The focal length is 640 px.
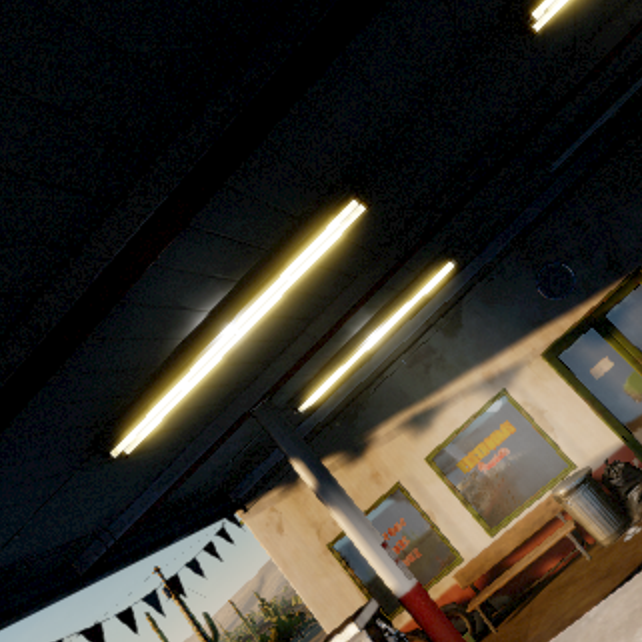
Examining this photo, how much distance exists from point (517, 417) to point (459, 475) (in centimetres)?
132

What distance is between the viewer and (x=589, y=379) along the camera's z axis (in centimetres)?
944

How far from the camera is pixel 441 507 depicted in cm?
1012

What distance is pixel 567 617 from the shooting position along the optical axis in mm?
7498

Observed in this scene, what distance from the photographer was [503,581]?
30.1 feet

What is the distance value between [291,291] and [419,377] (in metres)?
5.08

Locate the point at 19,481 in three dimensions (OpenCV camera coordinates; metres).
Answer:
(-2.30, 1.24, 5.06)

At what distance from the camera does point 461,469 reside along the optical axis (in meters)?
10.1

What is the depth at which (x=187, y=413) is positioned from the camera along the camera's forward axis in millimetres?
6453

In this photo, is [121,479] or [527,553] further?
[527,553]

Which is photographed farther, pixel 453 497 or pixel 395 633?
pixel 453 497

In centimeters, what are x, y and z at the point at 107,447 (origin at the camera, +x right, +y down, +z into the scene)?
(-175, 104, 539)

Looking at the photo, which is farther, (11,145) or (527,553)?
(527,553)

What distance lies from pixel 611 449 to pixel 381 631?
472cm

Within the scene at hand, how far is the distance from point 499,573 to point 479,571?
13.2 inches

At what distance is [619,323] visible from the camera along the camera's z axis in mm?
9310

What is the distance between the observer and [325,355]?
27.3 ft

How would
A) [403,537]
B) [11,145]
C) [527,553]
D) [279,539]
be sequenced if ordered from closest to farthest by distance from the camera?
[11,145] → [527,553] → [403,537] → [279,539]

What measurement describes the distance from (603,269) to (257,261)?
21.4 feet

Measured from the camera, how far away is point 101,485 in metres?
6.41

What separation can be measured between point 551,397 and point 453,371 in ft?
5.07

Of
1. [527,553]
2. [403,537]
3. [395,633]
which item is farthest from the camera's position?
[403,537]

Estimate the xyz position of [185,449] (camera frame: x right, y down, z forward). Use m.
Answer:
(-1.52, 1.46, 7.37)
